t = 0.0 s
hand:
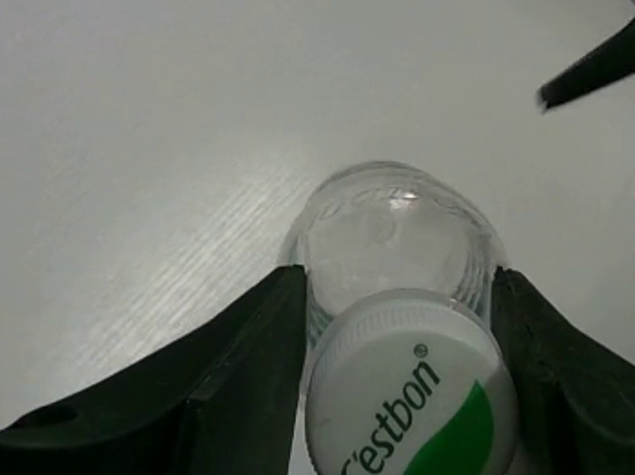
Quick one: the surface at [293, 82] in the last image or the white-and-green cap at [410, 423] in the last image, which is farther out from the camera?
The surface at [293, 82] in the last image.
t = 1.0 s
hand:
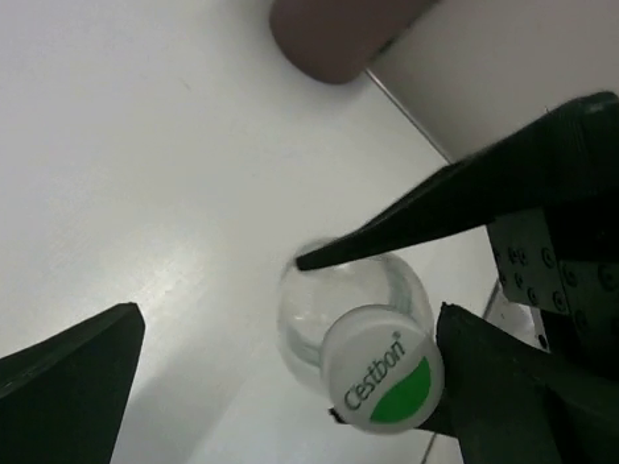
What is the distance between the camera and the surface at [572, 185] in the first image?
Around 60.6 cm.
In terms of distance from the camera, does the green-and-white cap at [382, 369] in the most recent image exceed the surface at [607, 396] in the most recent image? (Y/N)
Y.
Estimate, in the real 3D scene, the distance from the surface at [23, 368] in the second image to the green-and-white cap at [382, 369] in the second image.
Around 8.2 cm.
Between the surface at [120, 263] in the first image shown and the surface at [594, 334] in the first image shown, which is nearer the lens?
The surface at [120, 263] in the first image shown.
